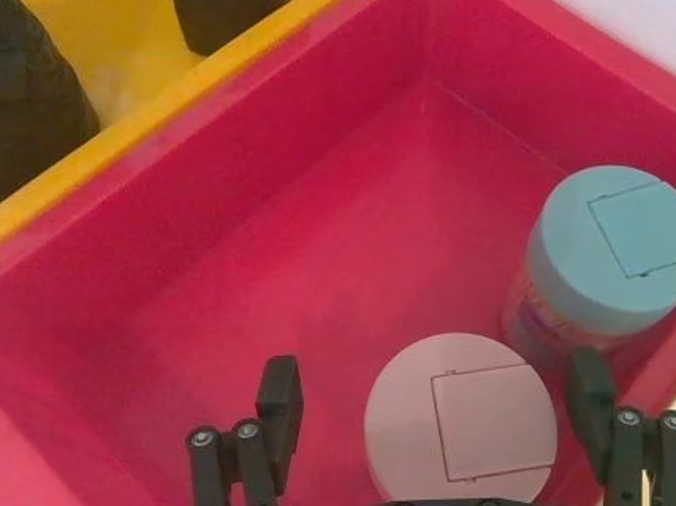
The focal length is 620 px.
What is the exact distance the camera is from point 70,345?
0.243m

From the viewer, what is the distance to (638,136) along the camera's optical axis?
0.755 feet

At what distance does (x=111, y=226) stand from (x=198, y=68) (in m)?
0.064

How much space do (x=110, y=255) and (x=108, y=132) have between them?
1.67 inches

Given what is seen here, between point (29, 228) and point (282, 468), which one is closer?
point (282, 468)

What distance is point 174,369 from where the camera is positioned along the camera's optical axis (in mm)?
252

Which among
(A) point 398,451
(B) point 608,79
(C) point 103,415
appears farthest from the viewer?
(C) point 103,415

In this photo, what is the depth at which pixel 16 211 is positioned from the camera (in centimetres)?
20.6

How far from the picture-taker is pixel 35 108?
0.838 ft

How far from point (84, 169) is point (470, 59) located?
164 millimetres

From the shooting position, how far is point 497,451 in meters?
0.150

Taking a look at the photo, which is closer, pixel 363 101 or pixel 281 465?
pixel 281 465

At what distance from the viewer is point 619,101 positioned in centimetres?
22.7

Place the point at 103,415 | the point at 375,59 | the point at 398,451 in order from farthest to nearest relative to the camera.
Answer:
1. the point at 375,59
2. the point at 103,415
3. the point at 398,451

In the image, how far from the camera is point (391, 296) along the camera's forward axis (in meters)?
0.258

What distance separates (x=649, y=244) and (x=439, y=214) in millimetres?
112

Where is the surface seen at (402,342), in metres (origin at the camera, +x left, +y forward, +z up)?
(-0.026, 0.250, -0.036)

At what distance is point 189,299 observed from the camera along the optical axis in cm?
26.3

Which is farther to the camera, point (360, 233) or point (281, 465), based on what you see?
point (360, 233)

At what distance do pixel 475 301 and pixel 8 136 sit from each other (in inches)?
7.63

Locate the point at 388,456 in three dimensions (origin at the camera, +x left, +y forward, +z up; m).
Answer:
(-0.013, 0.152, -0.050)

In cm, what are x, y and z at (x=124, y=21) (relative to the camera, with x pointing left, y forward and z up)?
(10.9, 33.4, 12.0)

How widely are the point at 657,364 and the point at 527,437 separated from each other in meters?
0.047
